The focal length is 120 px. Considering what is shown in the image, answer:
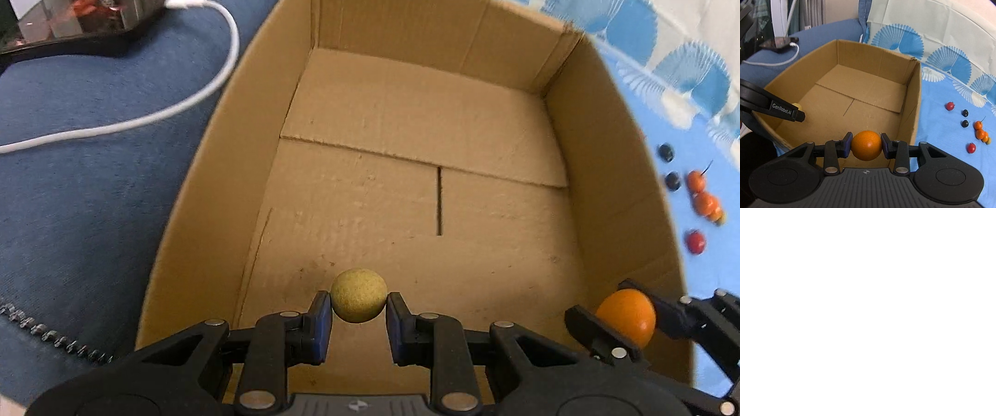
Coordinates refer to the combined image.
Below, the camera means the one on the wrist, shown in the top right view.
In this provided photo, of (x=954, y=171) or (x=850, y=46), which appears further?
(x=850, y=46)

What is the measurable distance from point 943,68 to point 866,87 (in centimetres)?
43.6

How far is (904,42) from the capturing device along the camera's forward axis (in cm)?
50.5

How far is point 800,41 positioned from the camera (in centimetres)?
28.2

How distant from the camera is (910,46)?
504 mm

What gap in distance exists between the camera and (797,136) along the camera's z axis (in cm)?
22.6

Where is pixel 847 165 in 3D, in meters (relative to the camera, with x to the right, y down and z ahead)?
(-0.037, 0.109, 0.206)

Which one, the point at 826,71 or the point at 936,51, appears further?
the point at 936,51

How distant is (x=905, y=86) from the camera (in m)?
0.366

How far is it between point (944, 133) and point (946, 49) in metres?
0.409

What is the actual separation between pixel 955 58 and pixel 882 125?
0.518 m

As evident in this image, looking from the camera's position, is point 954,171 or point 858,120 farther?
point 858,120

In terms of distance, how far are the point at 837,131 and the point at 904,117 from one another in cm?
14.7

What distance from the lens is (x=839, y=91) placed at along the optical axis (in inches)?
12.88

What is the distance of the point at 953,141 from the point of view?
0.899 feet

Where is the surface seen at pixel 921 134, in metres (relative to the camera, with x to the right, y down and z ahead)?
(0.140, 0.070, 0.283)

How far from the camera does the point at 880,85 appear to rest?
1.180 feet

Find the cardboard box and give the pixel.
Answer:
(914, 102)
